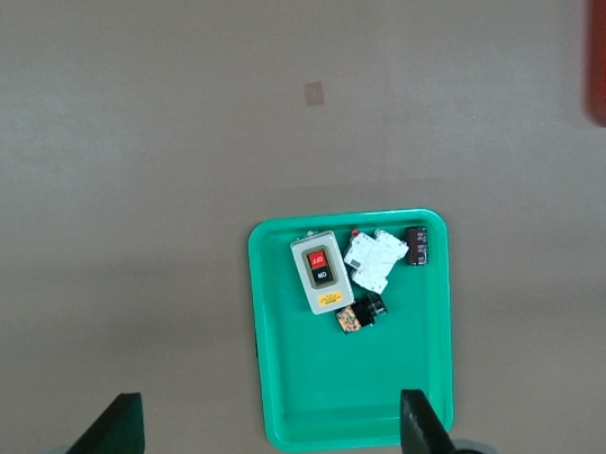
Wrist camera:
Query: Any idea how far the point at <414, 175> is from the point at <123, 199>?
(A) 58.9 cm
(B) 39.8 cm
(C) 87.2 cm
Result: (B) 39.8 cm
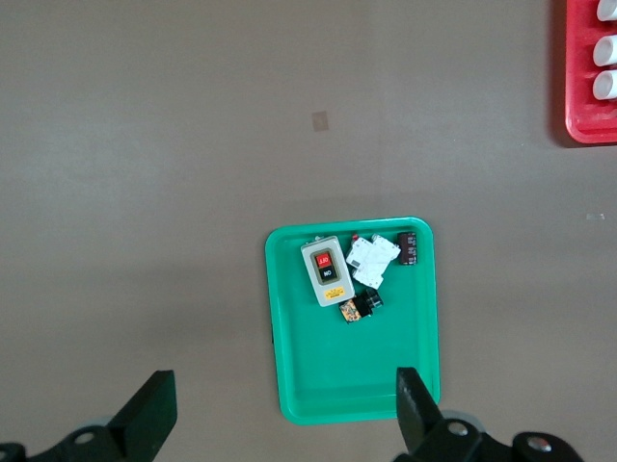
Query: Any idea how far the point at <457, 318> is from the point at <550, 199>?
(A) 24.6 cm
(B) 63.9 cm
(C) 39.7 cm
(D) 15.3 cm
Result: (A) 24.6 cm
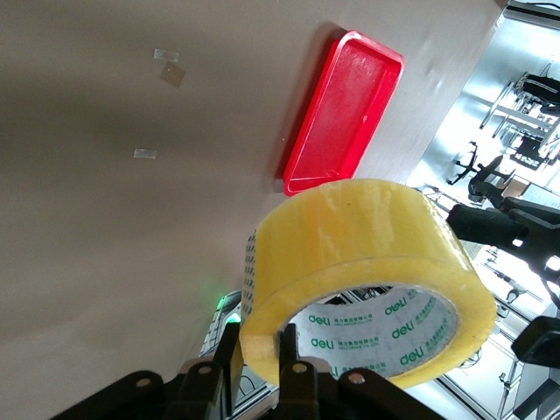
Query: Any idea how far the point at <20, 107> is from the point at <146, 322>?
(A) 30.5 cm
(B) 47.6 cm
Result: (B) 47.6 cm
